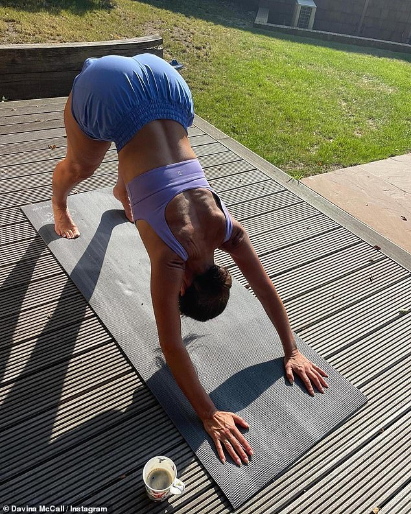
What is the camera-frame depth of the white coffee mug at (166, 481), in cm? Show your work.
Opposite edges: (154, 456), (168, 498)
True span across the line of sight ≈ 17.1 cm
Apparent span = √((168 − 154)² + (498 − 456)²) = 44 px
Focal length ≈ 420 px
Depth = focal length × true span / apparent span = 420 × 17.1 / 44 = 163.2 cm
